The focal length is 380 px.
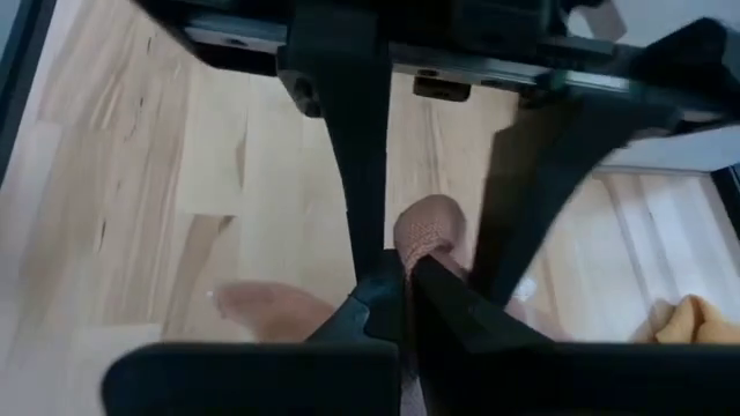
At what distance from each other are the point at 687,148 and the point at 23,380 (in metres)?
0.566

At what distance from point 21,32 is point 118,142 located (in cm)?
10.6

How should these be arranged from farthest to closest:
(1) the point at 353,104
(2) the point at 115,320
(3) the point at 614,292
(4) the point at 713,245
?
(4) the point at 713,245, (3) the point at 614,292, (2) the point at 115,320, (1) the point at 353,104

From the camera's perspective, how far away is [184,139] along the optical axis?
0.900 ft

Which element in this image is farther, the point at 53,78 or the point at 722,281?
the point at 722,281

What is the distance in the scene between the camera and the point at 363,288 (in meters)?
0.080

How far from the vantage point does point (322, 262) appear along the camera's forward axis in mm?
276

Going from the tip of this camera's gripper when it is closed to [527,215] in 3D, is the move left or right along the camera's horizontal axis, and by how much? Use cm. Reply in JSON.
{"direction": "right", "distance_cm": 3.6}

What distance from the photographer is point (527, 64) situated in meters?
0.112

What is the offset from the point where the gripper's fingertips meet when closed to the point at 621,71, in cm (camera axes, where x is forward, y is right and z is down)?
(0.3, 6.6, -6.0)

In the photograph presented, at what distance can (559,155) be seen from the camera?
0.104m

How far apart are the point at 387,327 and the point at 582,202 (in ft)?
1.288

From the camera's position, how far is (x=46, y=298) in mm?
214

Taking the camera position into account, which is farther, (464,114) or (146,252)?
(464,114)

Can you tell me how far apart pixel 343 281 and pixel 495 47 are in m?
0.203

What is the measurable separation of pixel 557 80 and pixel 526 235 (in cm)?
4.7

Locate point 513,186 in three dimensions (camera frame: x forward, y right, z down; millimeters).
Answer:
(119, 46, -7)

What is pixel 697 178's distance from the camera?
18.61 inches

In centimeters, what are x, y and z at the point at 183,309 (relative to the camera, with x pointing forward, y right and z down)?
(23.5, -11.7, 6.4)

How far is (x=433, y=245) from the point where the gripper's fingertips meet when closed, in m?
0.011

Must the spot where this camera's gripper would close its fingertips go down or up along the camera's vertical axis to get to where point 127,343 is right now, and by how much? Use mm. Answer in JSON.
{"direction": "down", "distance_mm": 62}

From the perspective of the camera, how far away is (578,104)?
100mm

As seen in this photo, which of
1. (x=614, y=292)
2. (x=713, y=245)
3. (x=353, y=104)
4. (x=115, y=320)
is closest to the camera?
(x=353, y=104)

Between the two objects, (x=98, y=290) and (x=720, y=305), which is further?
(x=720, y=305)

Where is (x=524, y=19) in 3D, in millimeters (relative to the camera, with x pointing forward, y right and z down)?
(100, 42, -51)

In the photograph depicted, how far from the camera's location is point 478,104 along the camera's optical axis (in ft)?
1.276

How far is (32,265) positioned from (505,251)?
0.857ft
